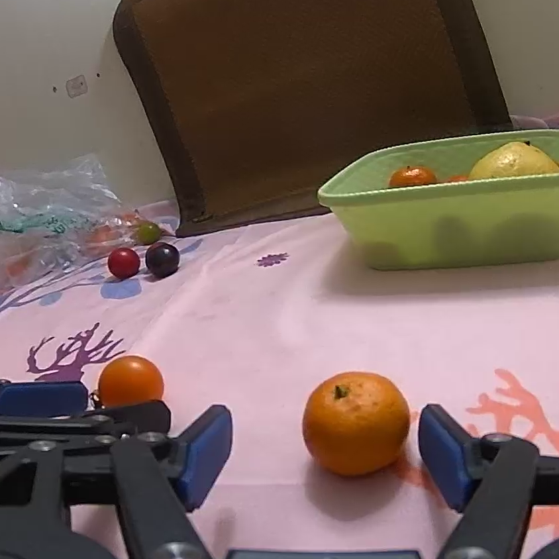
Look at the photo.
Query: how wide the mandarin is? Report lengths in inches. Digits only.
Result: 1.4
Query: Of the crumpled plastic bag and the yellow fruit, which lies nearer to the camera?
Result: yellow fruit
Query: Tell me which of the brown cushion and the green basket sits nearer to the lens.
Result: green basket
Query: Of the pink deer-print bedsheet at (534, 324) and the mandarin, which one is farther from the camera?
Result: pink deer-print bedsheet
